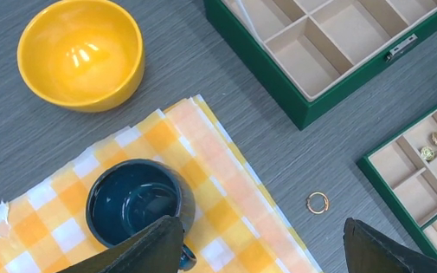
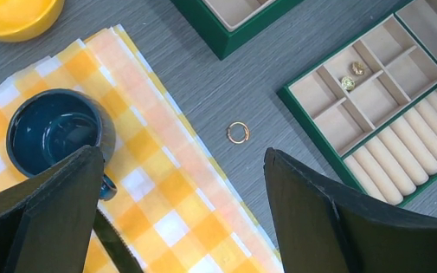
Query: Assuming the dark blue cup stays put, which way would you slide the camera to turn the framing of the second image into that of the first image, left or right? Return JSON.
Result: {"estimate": "left"}
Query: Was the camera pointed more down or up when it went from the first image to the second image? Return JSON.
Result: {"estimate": "down"}
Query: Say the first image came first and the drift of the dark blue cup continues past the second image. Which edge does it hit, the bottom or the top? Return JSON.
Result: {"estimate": "the top"}
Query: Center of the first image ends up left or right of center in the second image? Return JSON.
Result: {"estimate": "left"}
